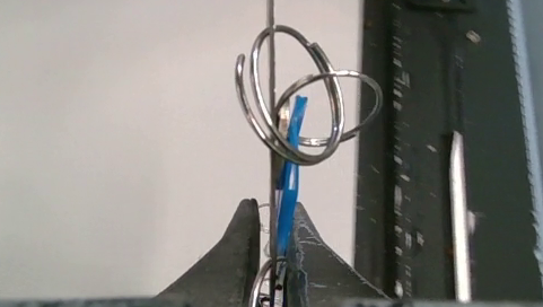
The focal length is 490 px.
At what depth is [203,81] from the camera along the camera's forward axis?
0.451 metres

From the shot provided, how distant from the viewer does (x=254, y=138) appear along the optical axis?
1.412 ft

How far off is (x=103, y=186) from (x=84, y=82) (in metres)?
0.105

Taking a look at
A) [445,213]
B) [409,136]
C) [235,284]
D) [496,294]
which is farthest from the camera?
[409,136]

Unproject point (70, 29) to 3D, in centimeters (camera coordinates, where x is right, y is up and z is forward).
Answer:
(-19.3, 11.9, 46.8)

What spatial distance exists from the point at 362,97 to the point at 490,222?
156mm

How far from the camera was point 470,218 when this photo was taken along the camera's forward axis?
403 mm

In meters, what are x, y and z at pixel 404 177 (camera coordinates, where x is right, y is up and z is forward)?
(0.115, -0.021, 0.417)

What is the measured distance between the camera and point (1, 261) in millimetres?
386

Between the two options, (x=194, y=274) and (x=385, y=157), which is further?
(x=385, y=157)

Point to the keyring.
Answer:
(259, 90)

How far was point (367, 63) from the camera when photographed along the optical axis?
467 mm

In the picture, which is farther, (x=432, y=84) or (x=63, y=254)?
(x=432, y=84)

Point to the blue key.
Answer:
(289, 175)

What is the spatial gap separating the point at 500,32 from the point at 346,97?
0.173m

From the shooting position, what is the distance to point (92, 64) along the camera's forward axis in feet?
1.491

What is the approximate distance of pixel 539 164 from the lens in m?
0.423

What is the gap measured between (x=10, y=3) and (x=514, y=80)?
0.494 m

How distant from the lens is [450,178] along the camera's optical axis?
41.7 centimetres
